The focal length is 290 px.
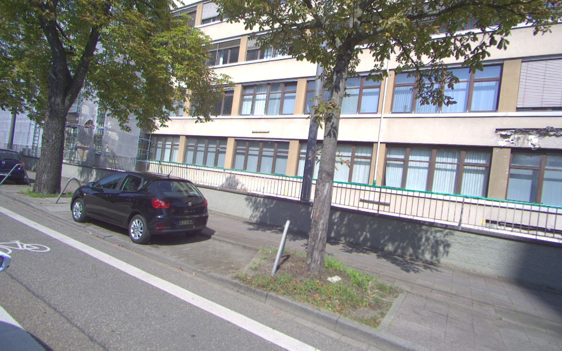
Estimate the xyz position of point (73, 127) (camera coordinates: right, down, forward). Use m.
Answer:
(-19.78, -5.12, 27.32)

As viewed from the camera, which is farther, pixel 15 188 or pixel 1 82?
pixel 1 82

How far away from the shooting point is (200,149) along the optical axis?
1007 inches

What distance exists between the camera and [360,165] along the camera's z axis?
59.6 feet

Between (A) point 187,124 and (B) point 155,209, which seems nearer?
(B) point 155,209

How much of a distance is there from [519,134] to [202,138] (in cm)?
2163

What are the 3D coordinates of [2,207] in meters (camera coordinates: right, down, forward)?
(-7.72, 0.63, 7.97)

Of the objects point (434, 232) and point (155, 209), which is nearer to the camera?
point (155, 209)

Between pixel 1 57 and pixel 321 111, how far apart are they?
21.4m

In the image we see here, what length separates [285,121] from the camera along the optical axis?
20571mm

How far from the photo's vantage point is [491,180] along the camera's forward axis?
14209mm

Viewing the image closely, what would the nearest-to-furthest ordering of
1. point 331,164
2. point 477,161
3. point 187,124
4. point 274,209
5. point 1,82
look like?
point 331,164 < point 274,209 < point 477,161 < point 1,82 < point 187,124

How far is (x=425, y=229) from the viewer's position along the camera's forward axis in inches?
292

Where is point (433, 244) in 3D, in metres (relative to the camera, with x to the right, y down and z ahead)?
(3.82, 1.50, 7.33)

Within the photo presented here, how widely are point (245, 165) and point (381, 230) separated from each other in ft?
51.6

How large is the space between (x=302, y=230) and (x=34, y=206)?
785 cm

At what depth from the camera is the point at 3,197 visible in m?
9.46

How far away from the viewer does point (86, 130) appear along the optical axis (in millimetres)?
25825

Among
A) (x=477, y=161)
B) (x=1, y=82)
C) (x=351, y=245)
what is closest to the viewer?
(x=351, y=245)

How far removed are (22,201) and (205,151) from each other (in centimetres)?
1648

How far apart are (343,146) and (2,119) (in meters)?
57.3

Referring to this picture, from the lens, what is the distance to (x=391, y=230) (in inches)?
310

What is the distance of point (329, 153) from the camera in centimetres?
468
